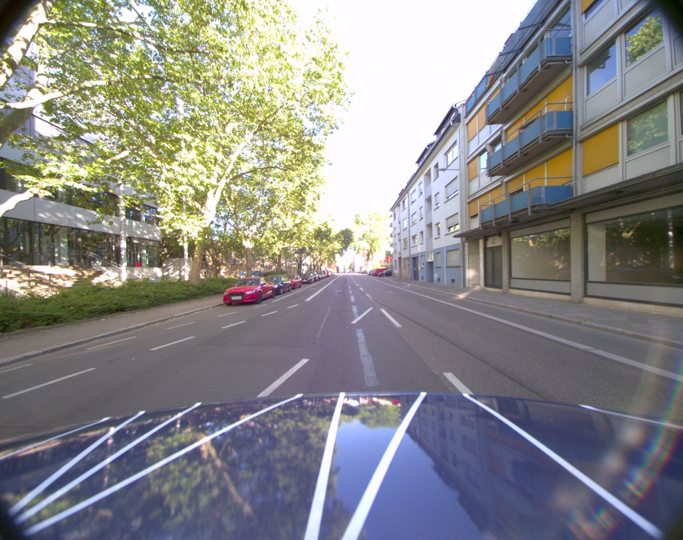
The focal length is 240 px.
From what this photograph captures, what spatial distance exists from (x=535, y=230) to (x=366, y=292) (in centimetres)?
1021

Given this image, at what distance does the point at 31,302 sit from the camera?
789cm

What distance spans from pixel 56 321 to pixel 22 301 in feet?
5.44

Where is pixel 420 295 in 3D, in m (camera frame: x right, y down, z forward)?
(5.00, 1.47, 15.51)

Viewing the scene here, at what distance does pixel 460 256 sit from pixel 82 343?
1993cm

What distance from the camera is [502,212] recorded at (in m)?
11.1

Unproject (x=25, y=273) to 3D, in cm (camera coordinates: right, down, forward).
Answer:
(-1693, 2, 1279)

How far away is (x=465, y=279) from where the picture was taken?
17413 millimetres

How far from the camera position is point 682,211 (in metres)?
6.22

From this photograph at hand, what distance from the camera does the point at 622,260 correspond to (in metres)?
12.7

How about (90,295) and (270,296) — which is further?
(270,296)

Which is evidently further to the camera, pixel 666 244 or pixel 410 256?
pixel 410 256

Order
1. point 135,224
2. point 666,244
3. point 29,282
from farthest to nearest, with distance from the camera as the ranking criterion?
point 135,224 > point 666,244 > point 29,282

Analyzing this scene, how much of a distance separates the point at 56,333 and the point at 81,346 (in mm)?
2093

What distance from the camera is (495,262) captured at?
46.1 feet

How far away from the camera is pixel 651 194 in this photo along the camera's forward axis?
22.2 feet

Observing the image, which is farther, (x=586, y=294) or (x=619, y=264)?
(x=619, y=264)

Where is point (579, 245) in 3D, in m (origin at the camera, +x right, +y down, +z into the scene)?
(8.76, -1.02, 8.89)

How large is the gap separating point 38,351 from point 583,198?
51.3 ft

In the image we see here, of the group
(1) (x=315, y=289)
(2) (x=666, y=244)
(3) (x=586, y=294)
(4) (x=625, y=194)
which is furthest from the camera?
(1) (x=315, y=289)

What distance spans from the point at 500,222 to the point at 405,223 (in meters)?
24.8

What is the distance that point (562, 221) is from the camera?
9.67 m

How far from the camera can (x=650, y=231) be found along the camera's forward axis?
41.5 feet
